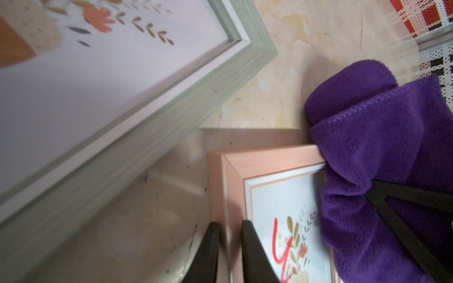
vertical end effector jog to the limp purple cloth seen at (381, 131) in wrist frame (centimeters; use signs: + is down) = -4
vertical end effector jog to the red scribble seen at (283, 260) in wrist frame (centimeters; use signs: + is down) = +4
the limp purple cloth L-R distance from jaws (centimeters; count right as positive) = +12
